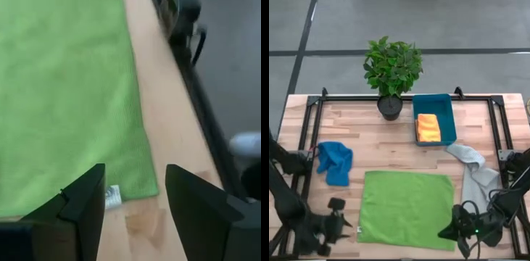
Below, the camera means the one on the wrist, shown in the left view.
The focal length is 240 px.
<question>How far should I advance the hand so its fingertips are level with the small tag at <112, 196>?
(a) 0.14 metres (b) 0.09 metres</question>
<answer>b</answer>
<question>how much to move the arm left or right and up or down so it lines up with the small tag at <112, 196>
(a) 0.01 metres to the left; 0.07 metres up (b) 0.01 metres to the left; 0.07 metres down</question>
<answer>b</answer>
